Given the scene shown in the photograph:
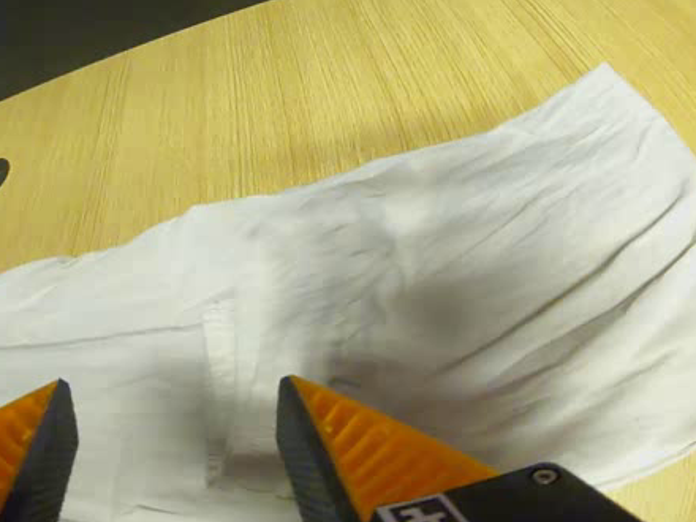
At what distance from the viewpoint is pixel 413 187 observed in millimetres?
287

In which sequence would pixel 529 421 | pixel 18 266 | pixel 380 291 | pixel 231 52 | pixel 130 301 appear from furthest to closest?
pixel 231 52 → pixel 18 266 → pixel 130 301 → pixel 380 291 → pixel 529 421

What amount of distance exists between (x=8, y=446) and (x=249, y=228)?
8.59 inches

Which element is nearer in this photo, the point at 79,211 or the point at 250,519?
the point at 250,519

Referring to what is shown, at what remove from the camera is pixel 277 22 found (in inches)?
15.87

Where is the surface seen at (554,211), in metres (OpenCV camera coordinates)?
(0.112, -0.024, 0.256)

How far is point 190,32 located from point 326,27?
148 mm

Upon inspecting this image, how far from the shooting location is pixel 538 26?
1.096ft

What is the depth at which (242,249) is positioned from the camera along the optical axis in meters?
0.290

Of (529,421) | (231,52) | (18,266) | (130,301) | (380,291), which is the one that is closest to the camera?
(529,421)

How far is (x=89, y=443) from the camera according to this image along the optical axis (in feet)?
0.820

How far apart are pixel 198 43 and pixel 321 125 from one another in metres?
0.187

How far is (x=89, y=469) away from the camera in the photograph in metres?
0.243

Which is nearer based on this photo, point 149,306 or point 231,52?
point 149,306

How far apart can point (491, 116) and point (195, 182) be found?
0.212 metres

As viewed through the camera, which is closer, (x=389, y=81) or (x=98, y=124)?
(x=389, y=81)

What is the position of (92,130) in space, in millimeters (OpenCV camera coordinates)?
(-227, -132, 401)

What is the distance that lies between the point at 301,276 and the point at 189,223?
0.308 feet

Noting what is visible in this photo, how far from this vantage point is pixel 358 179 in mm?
300

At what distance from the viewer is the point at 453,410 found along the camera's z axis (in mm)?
227

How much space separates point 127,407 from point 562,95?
33.1 cm

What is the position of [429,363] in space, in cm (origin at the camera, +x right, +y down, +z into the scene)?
(4.1, 5.5, 23.8)

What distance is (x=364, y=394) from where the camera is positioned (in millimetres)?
239
